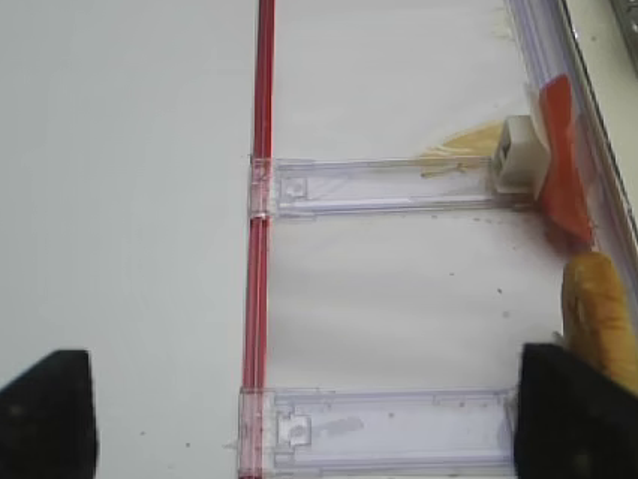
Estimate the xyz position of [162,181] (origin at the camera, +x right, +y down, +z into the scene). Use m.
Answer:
(-0.085, -0.031, 0.395)

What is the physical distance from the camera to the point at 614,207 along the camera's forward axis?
0.366 meters

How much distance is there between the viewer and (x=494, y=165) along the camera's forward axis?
38.3 cm

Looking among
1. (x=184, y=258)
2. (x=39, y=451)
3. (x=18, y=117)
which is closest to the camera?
(x=39, y=451)

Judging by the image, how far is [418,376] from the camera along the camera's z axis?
1.104 feet

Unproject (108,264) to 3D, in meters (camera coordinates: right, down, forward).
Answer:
(-0.106, 0.012, 0.368)

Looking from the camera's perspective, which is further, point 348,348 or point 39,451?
point 348,348

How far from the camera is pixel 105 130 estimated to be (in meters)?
0.416

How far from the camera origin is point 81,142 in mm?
412

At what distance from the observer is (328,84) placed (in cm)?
43.5

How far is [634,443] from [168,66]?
40.0cm

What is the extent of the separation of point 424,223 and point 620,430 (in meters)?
0.295

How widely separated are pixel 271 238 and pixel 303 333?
0.056 meters

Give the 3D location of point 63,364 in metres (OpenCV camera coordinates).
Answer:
(-0.038, 0.018, 0.108)

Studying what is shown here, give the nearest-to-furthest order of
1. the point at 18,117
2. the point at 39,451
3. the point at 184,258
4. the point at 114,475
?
the point at 39,451 → the point at 114,475 → the point at 184,258 → the point at 18,117

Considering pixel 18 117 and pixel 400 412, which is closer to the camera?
pixel 400 412

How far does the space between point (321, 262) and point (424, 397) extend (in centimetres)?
8.4

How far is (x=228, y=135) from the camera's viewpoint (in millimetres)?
414

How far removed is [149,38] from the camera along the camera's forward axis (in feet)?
1.499

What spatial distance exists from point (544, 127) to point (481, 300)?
9.0cm

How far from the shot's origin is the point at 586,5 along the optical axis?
0.470 m

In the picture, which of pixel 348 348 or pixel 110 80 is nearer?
pixel 348 348

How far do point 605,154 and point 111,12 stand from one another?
1.025ft
